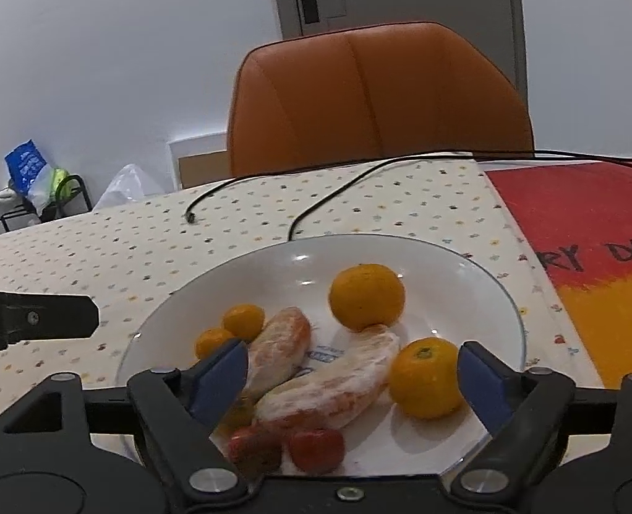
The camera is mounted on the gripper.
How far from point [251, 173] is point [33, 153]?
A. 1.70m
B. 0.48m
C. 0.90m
A.

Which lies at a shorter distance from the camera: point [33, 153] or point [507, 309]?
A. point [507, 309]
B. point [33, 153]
A.

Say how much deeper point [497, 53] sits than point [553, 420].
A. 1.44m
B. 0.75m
A.

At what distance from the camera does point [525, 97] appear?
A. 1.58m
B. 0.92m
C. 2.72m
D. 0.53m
A.

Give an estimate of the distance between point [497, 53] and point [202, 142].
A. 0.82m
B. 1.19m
B.

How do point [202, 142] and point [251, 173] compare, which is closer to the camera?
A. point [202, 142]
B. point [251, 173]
B.

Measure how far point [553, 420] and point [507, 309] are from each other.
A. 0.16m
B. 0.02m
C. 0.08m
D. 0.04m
A.

